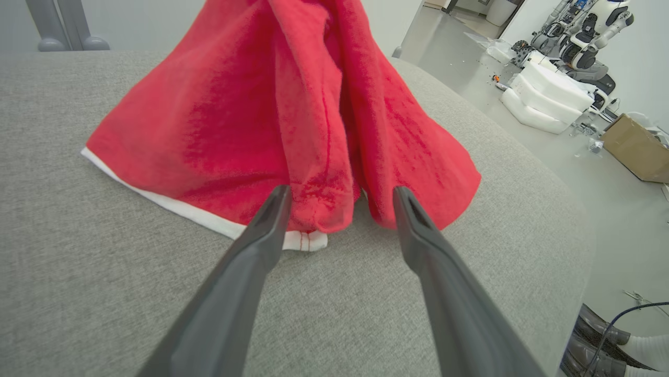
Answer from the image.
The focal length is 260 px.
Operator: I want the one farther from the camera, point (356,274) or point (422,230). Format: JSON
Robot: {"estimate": "point (356,274)"}
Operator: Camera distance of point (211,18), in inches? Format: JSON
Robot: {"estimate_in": 5.0}
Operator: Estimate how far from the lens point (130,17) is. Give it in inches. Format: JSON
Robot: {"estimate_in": 18.6}
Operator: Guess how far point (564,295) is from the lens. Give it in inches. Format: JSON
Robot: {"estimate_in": 9.2}
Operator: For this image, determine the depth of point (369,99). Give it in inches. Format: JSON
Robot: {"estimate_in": 4.8}
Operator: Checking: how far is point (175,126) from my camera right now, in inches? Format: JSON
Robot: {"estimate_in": 5.0}
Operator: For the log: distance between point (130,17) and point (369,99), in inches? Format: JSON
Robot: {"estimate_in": 23.8}
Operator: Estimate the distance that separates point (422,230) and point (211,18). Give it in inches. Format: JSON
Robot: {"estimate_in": 5.5}
